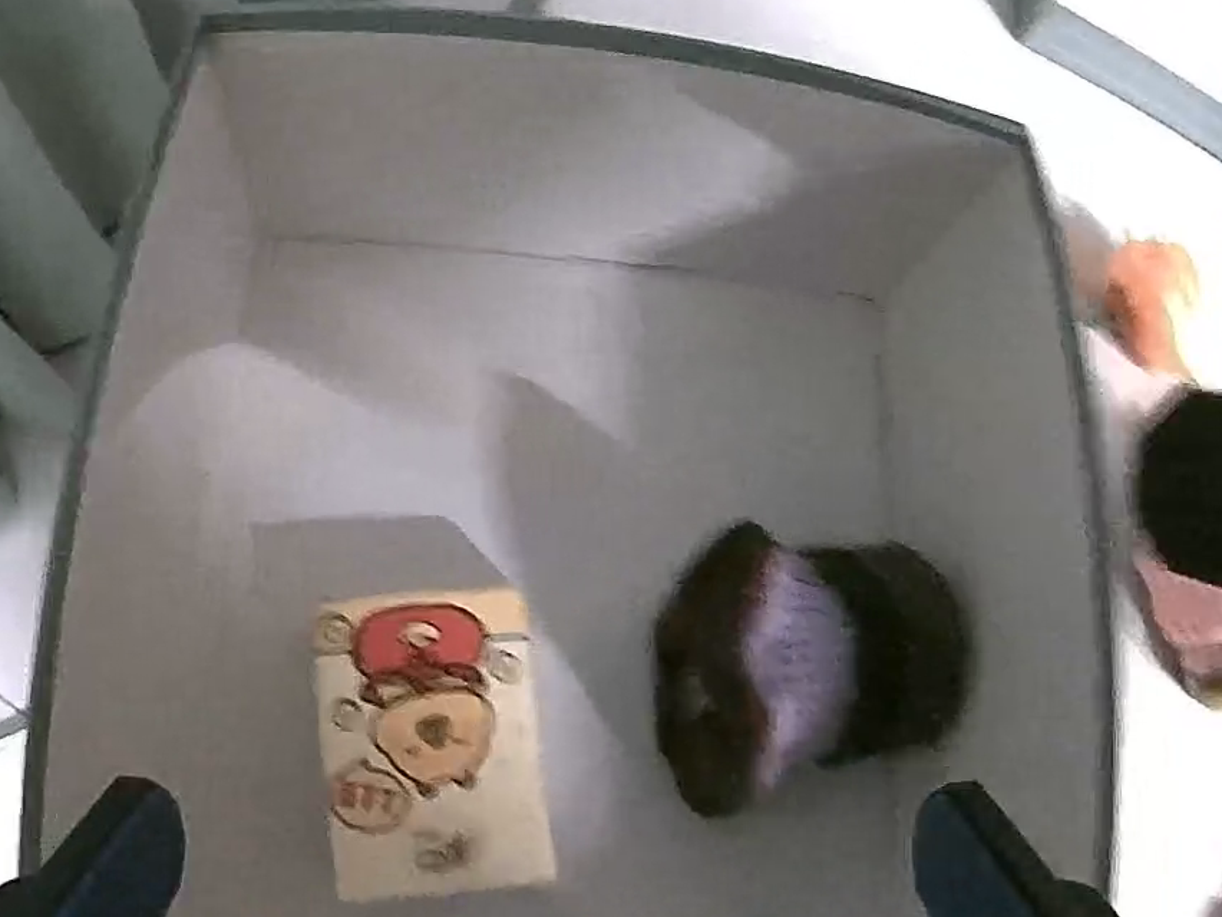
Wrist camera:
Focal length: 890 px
<question>With respect to the small printed card at (420, 680), what is the relative position of the white open-topped box at (532, 304) along the camera's left/right, up/down and forward/back axes? A rough figure will do.</question>
<answer>Right 3 centimeters, up 10 centimeters and forward 5 centimeters</answer>
<question>Quick one: the small printed card narrower than 4 centimeters?</question>
<answer>No</answer>
